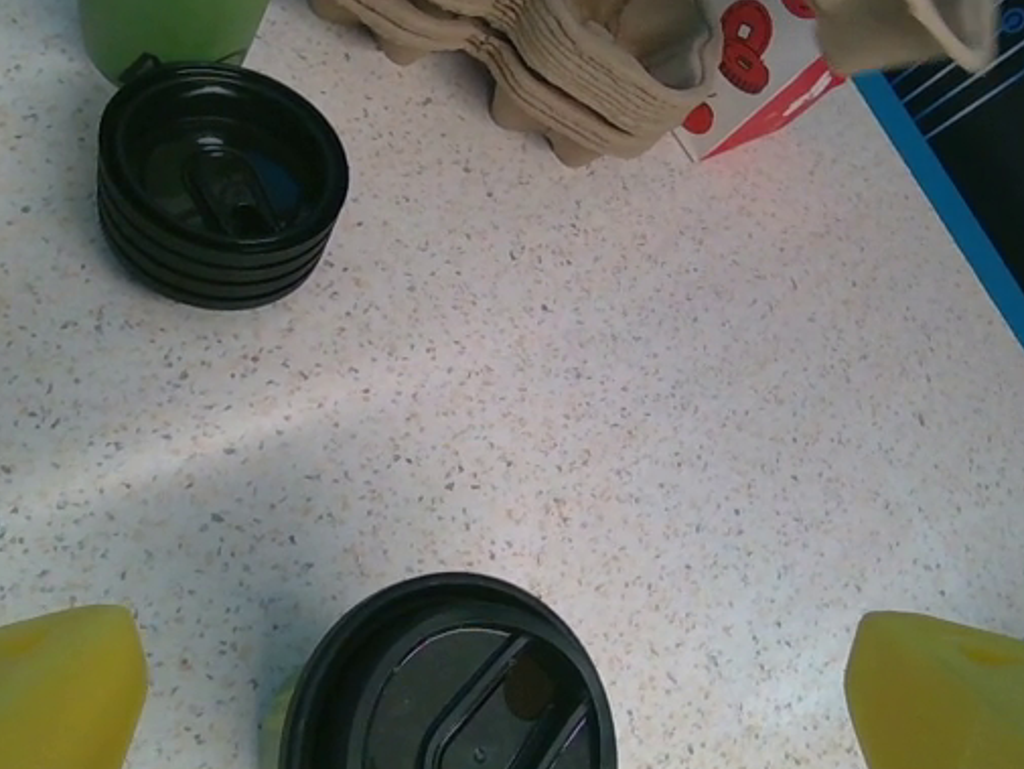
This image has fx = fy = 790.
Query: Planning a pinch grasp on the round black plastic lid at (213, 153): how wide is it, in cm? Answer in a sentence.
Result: Edge to edge, the round black plastic lid at (213, 153) spans 8.9 centimetres.
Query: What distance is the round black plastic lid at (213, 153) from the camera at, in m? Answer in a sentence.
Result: From the viewpoint of this photo, the round black plastic lid at (213, 153) is 0.307 metres away.
